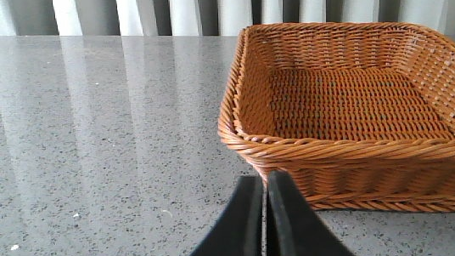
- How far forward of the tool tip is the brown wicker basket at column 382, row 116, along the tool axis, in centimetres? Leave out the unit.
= 29.8
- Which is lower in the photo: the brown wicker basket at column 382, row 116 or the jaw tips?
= the jaw tips
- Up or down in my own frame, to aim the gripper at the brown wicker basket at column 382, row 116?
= down
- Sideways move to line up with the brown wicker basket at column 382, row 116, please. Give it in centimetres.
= 11.8 to the right
